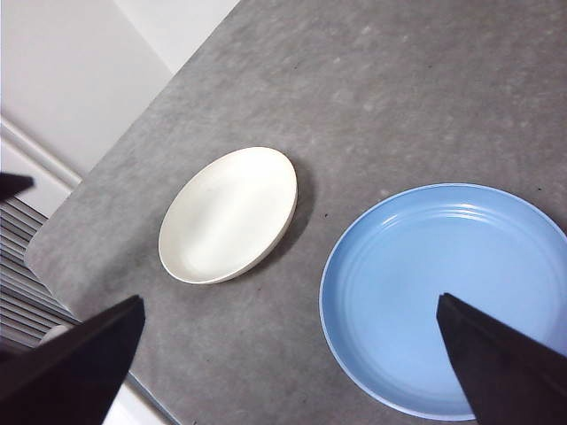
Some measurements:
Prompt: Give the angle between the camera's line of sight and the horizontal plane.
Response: around 45 degrees

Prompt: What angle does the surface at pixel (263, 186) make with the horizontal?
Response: around 13 degrees

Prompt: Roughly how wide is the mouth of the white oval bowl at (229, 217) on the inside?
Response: around 19.0 centimeters

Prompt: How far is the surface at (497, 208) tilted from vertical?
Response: around 47 degrees

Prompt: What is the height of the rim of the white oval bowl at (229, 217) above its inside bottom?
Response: around 2.3 centimeters

